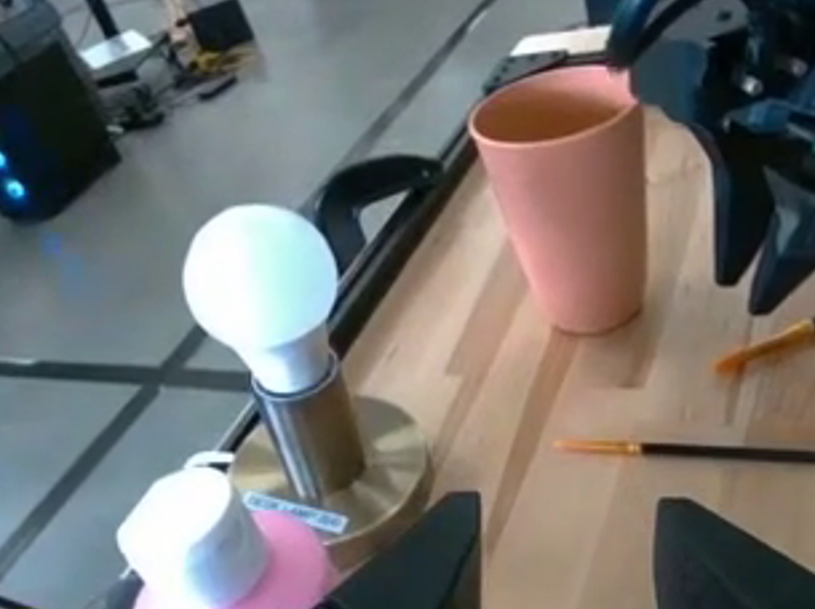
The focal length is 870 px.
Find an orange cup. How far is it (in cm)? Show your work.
Pixel: (591, 281)
Edges: (539, 76), (628, 320)
Apparent size = √((628 − 539)² + (320 − 76)²) = 260 px
Actual size ≈ 13.6 cm
Distance = focal length × actual size ÷ apparent size = 870 × 13.6 ÷ 260 = 45.5 cm
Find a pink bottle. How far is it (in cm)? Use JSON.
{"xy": [236, 570], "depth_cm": 19.7}
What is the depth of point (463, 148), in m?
0.669
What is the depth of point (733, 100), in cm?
31.4
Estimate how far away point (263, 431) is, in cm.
43.8
